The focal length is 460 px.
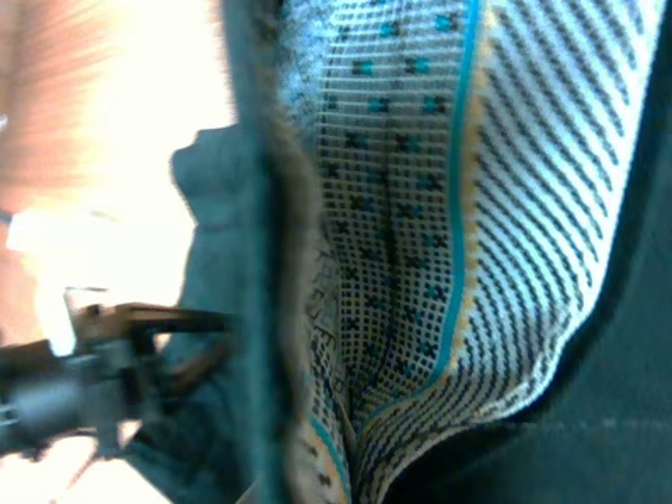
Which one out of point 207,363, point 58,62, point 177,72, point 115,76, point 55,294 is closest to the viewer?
point 55,294

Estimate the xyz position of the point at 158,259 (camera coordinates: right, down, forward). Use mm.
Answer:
(-156, 7, 407)

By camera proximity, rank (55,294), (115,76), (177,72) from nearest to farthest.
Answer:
(55,294) → (177,72) → (115,76)

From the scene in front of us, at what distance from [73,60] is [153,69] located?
196mm

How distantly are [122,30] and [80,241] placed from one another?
34.5 cm

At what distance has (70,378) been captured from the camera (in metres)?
0.23

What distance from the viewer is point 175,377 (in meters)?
0.28

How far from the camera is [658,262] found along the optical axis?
160 millimetres

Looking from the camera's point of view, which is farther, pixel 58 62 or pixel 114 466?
pixel 58 62

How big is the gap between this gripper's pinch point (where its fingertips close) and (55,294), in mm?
208

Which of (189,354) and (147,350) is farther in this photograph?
(189,354)

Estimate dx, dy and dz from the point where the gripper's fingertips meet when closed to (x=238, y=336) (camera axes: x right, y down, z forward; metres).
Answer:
(-0.066, 0.020, 0.201)

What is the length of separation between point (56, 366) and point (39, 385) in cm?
1.2

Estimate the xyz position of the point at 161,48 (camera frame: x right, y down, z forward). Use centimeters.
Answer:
(-16.5, -19.3, 43.3)

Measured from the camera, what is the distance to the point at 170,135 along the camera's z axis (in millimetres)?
411

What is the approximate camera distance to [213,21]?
384mm

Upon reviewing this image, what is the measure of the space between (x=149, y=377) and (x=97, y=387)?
1.15 inches

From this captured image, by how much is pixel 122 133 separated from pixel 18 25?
0.41m

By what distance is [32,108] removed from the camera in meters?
0.63

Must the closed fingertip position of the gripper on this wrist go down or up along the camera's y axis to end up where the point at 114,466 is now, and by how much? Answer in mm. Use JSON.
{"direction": "down", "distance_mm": 165}

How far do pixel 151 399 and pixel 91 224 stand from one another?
4.02 inches

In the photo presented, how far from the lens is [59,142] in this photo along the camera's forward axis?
0.56m

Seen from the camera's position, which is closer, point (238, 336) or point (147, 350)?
point (147, 350)

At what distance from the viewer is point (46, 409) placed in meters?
0.24

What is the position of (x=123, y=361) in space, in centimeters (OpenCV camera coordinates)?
(-11.1, 5.8, 24.2)

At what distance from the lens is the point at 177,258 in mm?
390
